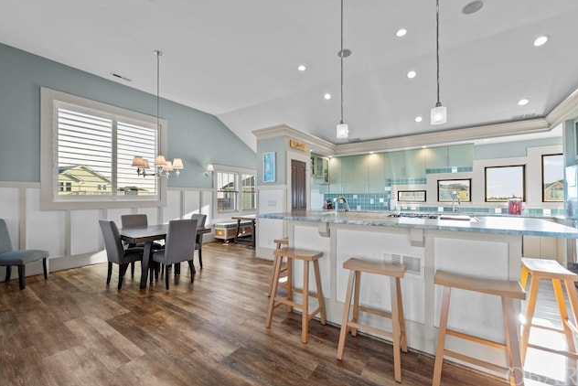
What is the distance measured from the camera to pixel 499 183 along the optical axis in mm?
4852

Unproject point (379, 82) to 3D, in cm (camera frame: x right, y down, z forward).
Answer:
(152, -184, 408)

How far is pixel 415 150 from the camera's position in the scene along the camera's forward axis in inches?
212

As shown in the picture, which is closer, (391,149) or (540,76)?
(540,76)

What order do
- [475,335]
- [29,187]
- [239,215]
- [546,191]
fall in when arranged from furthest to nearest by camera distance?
1. [239,215]
2. [546,191]
3. [29,187]
4. [475,335]

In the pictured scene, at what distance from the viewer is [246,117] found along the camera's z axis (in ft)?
20.4

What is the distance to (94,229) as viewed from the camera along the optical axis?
4435 mm

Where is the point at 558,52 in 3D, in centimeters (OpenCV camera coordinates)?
(331, -173, 300)

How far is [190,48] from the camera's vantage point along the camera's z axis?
348cm

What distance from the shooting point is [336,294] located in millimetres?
2320

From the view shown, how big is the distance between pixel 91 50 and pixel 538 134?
291 inches

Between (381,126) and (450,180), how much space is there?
184 cm

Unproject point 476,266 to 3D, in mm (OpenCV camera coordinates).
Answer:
(1317, 517, 1721)

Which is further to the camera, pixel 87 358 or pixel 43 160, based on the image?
pixel 43 160

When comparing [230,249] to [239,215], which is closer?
[230,249]

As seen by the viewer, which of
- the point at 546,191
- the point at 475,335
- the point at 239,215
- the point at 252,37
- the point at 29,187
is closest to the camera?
the point at 475,335

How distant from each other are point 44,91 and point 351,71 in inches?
190

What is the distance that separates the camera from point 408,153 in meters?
5.46

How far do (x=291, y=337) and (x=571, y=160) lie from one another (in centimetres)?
480

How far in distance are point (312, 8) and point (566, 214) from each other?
15.3ft

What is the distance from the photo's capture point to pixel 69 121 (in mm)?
4186

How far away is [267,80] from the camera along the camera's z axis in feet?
14.3

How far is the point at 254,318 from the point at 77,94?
4.76 m
